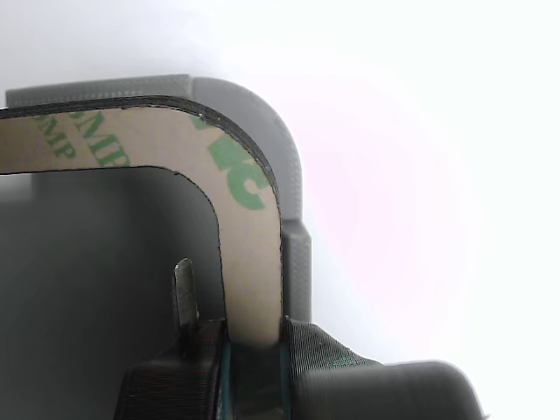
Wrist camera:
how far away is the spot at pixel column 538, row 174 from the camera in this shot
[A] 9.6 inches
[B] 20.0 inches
[A]
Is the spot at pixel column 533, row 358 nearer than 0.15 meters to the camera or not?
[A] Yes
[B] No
[B]
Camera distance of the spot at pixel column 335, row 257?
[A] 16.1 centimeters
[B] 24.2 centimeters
[B]
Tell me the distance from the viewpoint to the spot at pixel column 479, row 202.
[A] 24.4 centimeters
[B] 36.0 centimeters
[A]
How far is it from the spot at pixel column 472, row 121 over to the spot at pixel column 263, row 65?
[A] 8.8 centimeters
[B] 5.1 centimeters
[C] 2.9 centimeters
[A]
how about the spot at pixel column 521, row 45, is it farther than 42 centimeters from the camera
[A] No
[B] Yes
[A]
